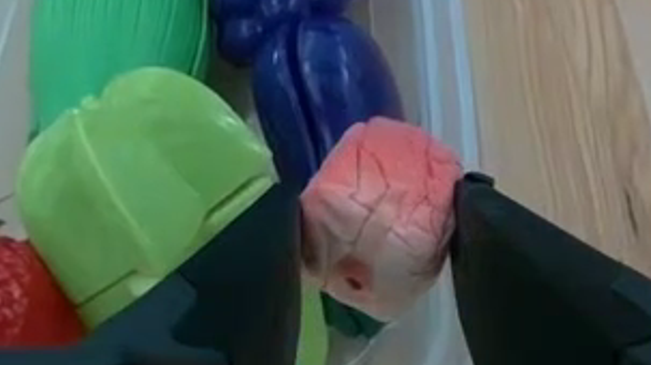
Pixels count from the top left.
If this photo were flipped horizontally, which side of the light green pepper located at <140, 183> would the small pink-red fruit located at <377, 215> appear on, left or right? left
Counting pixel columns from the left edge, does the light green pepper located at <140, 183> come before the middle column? yes
